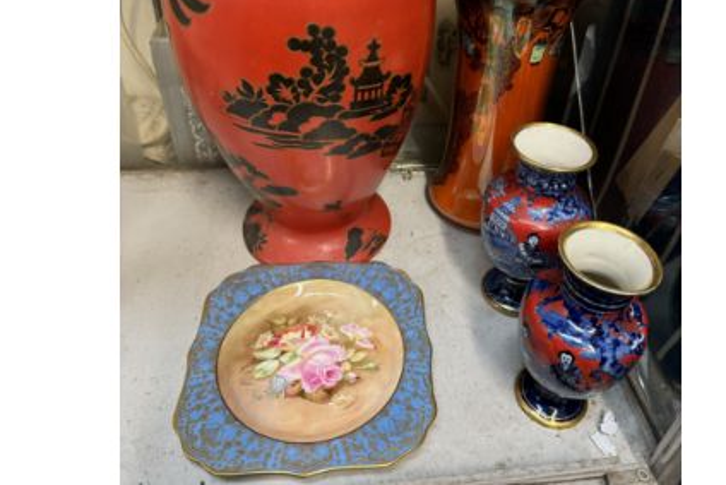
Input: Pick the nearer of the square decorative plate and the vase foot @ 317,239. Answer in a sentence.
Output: The square decorative plate sits closer.
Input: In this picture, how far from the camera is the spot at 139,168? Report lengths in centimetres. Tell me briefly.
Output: Around 91.4 centimetres.
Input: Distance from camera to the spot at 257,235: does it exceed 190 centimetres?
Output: No
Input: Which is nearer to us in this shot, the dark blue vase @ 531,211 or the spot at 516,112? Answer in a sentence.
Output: The closer one is the dark blue vase @ 531,211.
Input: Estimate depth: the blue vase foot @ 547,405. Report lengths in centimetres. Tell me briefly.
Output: Approximately 65.2 centimetres.
